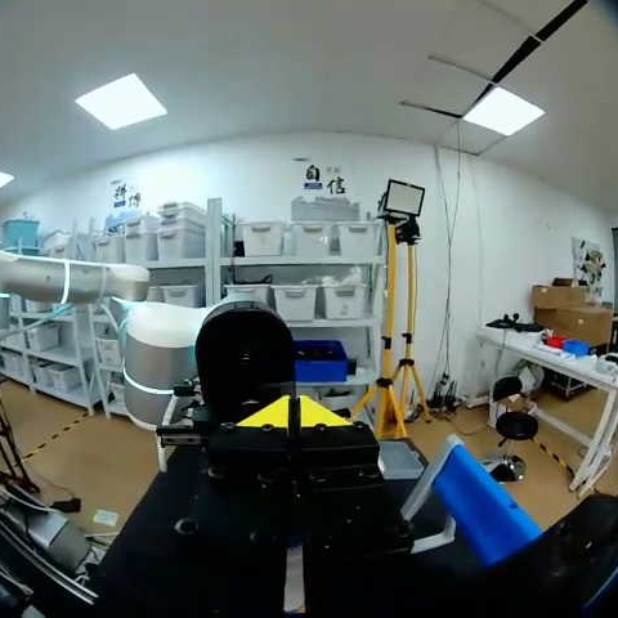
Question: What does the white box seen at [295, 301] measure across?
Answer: About 0.24 metres

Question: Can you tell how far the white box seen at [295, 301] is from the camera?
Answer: About 1.71 metres

